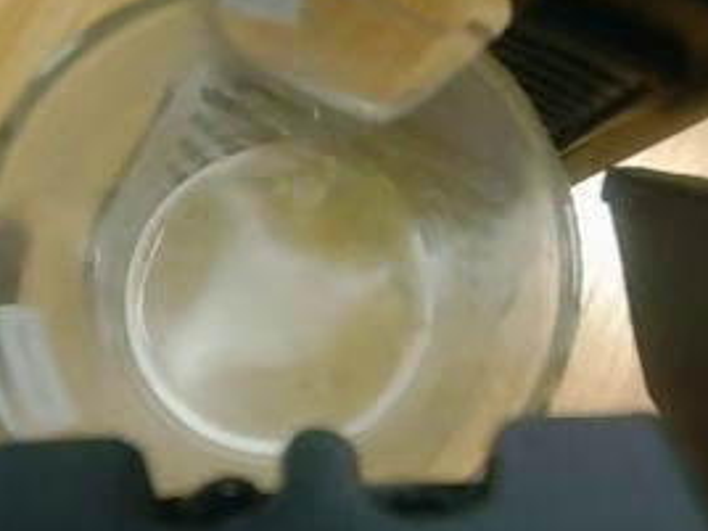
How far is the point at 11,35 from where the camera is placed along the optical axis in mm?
200

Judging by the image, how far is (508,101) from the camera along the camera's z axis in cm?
9.3

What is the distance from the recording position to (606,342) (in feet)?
0.669

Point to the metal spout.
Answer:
(347, 22)

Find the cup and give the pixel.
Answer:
(294, 249)

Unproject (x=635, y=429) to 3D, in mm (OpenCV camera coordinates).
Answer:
(20, 12, 57)

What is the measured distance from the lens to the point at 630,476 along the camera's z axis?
5.4 cm

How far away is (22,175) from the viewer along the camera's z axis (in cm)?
9.0

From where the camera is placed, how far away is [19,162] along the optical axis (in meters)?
0.088

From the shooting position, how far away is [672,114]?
0.344 feet

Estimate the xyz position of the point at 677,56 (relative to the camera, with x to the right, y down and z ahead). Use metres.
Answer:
(0.037, -0.024, 0.093)

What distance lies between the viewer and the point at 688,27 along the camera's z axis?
0.287 ft
